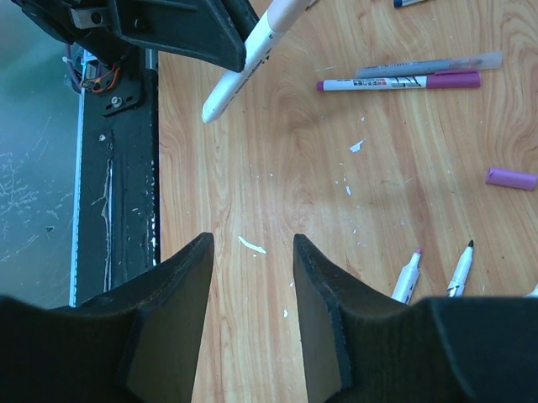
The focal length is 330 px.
The purple pen cap at <452, 79> sideways from the fingers: how far?
Right: 16.6 centimetres
Is the white pen at <282, 13> beyond where the jaws end up after a 3 centimetres advance along their pointing direction? Write 1 for yes and 0 for no.
1
Based on this wrist cam shot, is the white pen at <282, 13> left of where the TCP is now? Write 1 for yes and 0 for no.
0
How far in front of the end effector tip, along its axis, is the purple pen cap at <452, 79>?
17.7 centimetres
